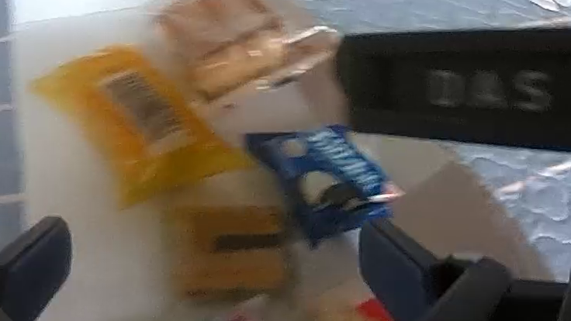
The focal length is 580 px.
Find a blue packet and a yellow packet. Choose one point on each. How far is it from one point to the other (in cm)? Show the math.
Blue packet: at (326, 179), depth ≈ 25.7 cm
Yellow packet: at (135, 114), depth ≈ 25.4 cm
Difference across the image ≈ 9.0 cm
Depth difference = 25.7 - 25.4 = 0.3 cm
Distance = sqrt(difference across the image^2 + depth difference^2) = sqrt(9.0^2 + 0.3^2) = 9.0 cm
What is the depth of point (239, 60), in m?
0.303
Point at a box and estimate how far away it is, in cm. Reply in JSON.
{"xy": [65, 12], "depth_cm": 38.1}
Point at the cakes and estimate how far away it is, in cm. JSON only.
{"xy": [224, 36], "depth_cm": 31.0}
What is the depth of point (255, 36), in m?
0.308
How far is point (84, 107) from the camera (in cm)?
27.3
